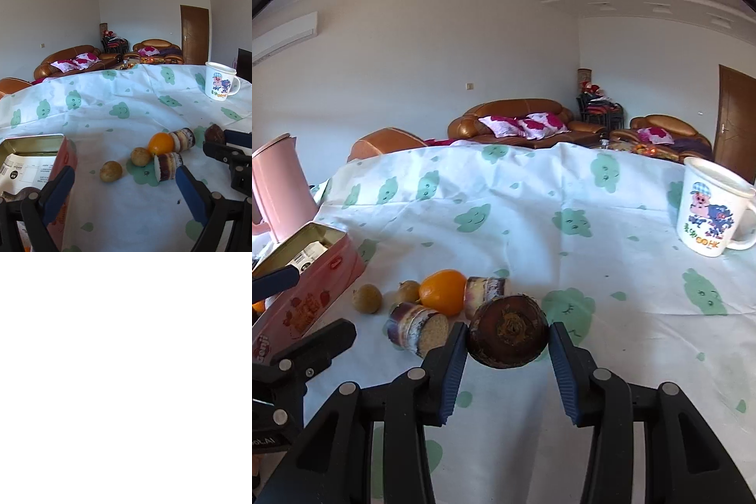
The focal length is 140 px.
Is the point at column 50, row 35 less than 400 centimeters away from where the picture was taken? yes
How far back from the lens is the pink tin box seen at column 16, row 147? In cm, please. 19.6 centimeters
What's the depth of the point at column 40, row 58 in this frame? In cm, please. 211.1 centimeters
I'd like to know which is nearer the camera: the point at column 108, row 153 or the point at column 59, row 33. the point at column 108, row 153
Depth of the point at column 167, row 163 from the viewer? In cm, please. 14.6 centimeters
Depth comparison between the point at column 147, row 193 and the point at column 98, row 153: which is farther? the point at column 98, row 153
